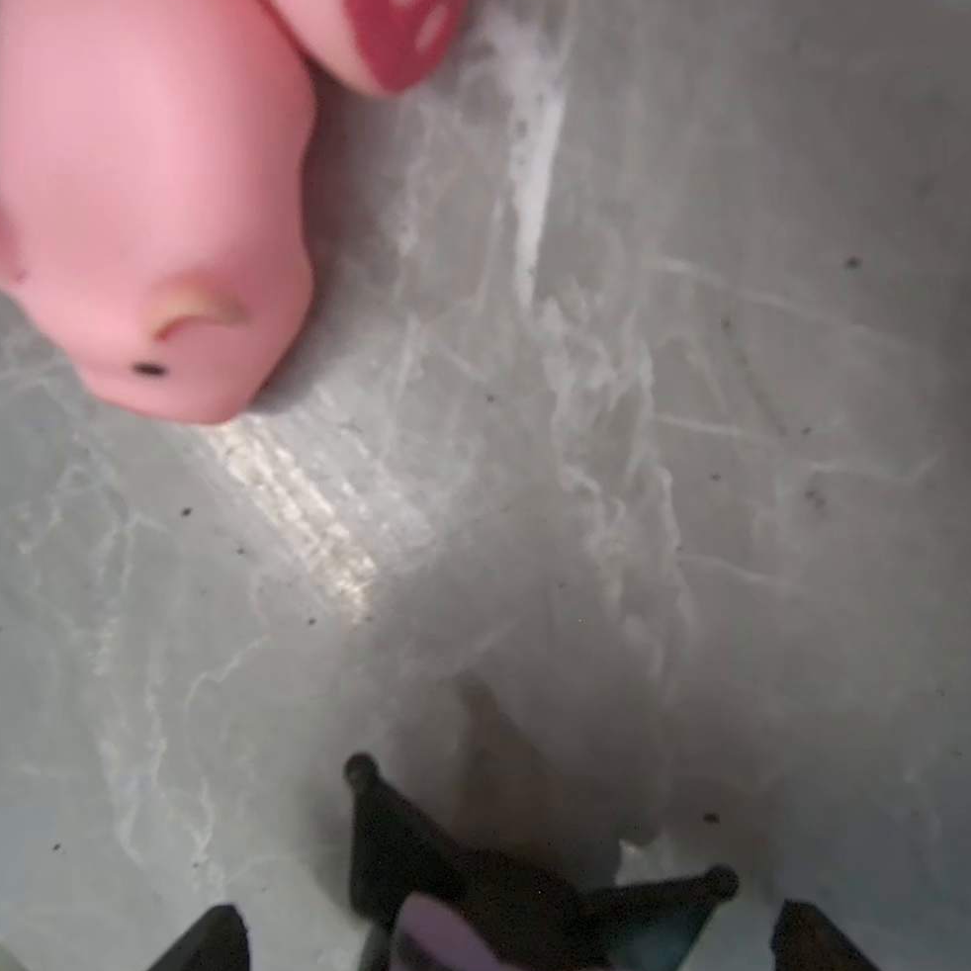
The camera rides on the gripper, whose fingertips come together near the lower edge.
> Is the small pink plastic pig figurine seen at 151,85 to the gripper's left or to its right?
Left, that's it.
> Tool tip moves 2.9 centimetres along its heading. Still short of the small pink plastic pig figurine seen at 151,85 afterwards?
nope
